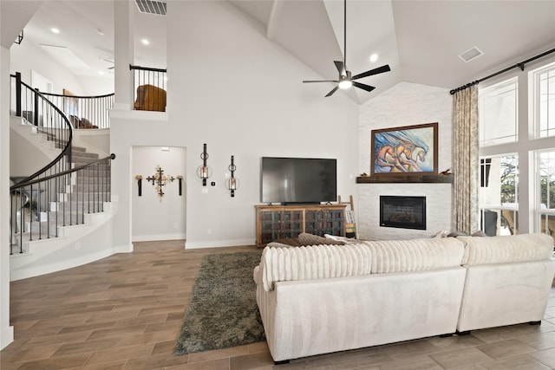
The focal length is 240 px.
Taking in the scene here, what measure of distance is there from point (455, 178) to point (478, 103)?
1.54 meters

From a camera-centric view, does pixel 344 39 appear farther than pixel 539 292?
Yes

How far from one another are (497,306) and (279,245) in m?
2.05

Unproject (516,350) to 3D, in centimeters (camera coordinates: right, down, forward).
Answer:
(198, 137, 196)

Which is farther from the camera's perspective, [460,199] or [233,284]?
[460,199]

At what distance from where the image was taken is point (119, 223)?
16.0 feet

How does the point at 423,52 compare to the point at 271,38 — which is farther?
the point at 271,38

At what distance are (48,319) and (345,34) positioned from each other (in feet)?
18.9

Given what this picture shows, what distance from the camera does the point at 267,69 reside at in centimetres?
573

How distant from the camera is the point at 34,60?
717 centimetres

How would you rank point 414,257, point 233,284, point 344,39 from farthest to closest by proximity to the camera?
point 344,39
point 233,284
point 414,257

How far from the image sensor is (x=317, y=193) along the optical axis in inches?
226

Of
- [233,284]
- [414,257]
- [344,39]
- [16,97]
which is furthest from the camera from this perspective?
[16,97]

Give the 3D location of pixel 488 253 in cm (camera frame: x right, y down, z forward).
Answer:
(189, 61, 212)

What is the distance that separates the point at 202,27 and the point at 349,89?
377 centimetres

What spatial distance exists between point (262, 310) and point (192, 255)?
2983 millimetres

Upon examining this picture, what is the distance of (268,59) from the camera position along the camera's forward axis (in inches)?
226

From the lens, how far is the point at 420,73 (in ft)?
17.3

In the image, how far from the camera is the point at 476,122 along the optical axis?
4719 mm

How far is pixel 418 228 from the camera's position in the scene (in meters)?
5.56

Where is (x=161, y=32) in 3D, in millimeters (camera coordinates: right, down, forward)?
(-3207, -4228, 6562)

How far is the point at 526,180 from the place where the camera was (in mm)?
3869

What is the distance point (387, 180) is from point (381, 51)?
285 cm
